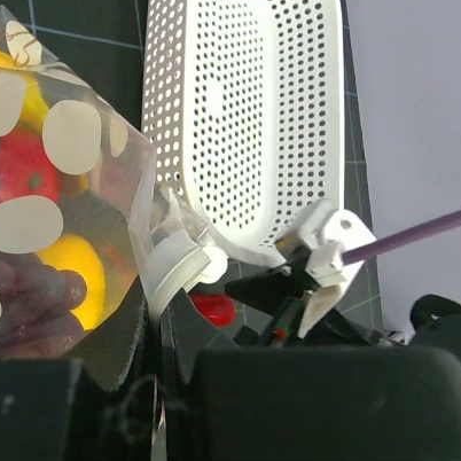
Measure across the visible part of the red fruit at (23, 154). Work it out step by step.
Physical span ≈ 3.1 cm
Endpoints: (23, 129), (25, 195)
Apparent span = √((25 − 23)² + (195 − 129)²) = 66 px
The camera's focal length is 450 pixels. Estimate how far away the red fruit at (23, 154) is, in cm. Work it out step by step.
Depth = focal length × physical span / apparent span = 450 × 3.1 / 66 = 21.1 cm
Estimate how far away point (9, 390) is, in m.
0.033
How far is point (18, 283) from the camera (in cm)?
20.4
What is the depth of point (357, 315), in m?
0.674
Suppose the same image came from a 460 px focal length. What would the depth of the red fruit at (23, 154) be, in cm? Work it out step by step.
Depth = focal length × physical span / apparent span = 460 × 3.1 / 66 = 21.6 cm
